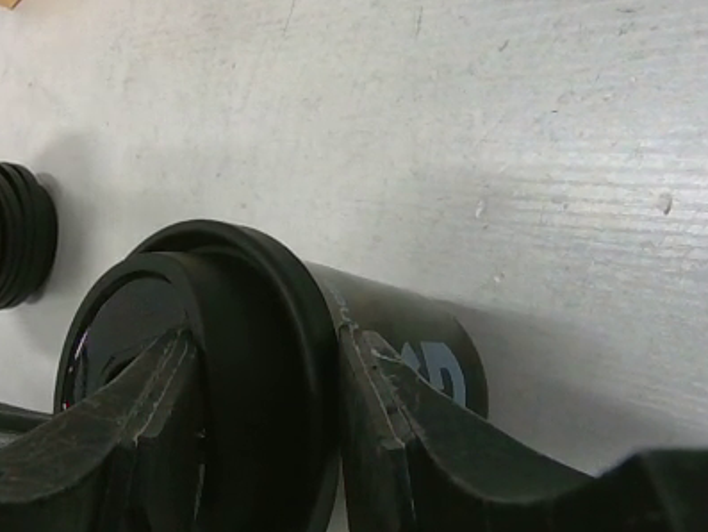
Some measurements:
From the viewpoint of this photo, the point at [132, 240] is 0.349 meters away.
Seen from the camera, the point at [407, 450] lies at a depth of 0.085 meters.
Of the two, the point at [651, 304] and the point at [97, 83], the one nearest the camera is the point at [651, 304].
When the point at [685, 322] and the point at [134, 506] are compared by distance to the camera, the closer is the point at [134, 506].
